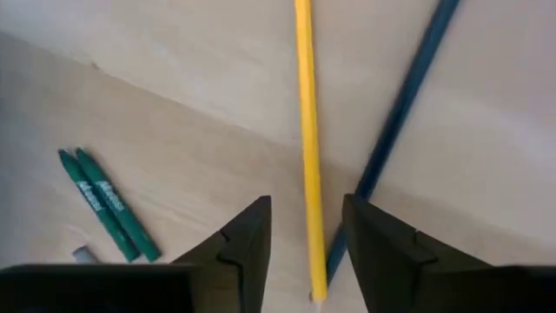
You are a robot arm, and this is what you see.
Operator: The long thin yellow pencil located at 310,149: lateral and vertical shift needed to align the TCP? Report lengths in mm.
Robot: Right: 4 mm, up: 14 mm
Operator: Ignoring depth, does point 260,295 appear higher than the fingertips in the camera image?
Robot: No
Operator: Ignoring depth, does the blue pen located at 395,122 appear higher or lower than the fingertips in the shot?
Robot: Higher
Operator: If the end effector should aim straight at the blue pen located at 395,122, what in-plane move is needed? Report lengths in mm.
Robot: Right: 40 mm, up: 27 mm
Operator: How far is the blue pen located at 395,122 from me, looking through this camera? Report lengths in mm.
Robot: 122 mm
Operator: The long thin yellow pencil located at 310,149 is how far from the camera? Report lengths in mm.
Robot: 129 mm
